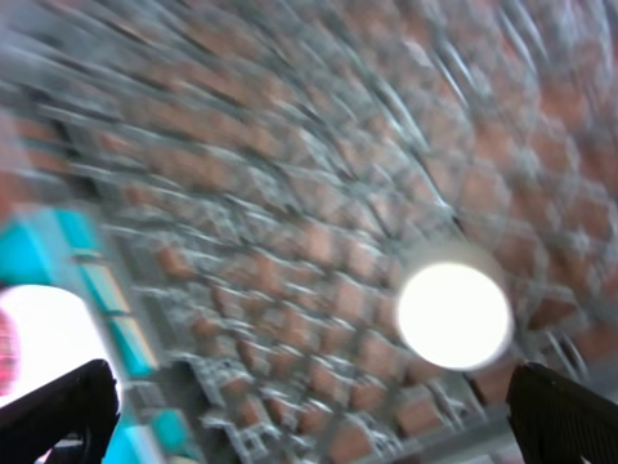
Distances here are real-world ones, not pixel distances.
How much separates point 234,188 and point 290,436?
223 mm

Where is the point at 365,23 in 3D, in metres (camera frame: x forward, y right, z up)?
(0.331, 0.045, 0.166)

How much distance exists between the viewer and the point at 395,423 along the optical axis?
34.1 cm

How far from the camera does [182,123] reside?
1.283 ft

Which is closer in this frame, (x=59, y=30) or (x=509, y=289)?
(x=509, y=289)

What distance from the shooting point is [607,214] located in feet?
0.934

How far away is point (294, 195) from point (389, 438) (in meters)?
0.217

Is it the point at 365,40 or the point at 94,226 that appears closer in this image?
the point at 365,40

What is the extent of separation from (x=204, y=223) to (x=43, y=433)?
12.70 inches

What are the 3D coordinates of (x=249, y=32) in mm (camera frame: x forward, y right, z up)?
(364, -52, 174)

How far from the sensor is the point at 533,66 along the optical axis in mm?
289

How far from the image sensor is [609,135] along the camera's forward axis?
0.279 metres

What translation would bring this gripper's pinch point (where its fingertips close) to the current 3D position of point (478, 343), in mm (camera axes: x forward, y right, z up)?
(121, 88, -24)

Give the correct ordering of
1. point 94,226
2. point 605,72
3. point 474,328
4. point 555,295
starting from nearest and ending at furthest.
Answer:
point 474,328 → point 605,72 → point 555,295 → point 94,226

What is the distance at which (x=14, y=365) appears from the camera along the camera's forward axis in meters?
0.453

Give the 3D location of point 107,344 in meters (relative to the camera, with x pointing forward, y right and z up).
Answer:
(0.315, -0.152, -0.085)

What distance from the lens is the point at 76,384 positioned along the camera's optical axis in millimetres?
80

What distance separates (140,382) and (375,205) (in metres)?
0.231

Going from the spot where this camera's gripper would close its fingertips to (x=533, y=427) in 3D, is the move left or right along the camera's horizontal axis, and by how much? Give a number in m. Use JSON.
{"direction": "right", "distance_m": 0.046}

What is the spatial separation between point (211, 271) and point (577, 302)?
0.298m

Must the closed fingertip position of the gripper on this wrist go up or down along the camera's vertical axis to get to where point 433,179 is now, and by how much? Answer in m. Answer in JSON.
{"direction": "up", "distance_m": 0.075}

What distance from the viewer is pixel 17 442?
0.212ft

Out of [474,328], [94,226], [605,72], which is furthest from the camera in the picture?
[94,226]

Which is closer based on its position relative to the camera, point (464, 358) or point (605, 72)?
point (464, 358)

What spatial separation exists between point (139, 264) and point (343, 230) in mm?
189

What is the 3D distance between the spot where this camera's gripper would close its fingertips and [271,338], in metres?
0.288

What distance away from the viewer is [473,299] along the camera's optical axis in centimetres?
21.6
